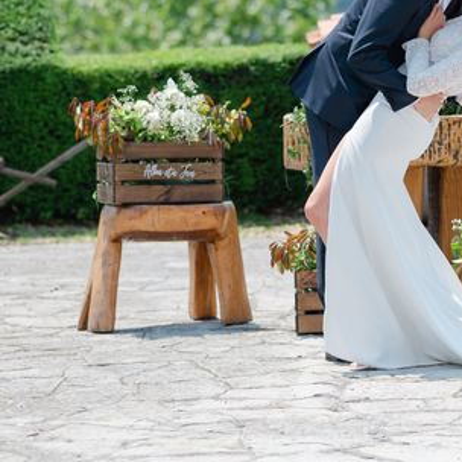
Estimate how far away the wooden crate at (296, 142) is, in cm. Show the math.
Endpoints: (292, 114), (293, 170)
True span ≈ 31.5 cm
Span in pixels = √((293 - 292)² + (170 - 114)²) = 56 px
Focal length ≈ 2560 px
Depth = focal length × true span / span in pixels = 2560 × 31.5 / 56 = 1440.0 cm
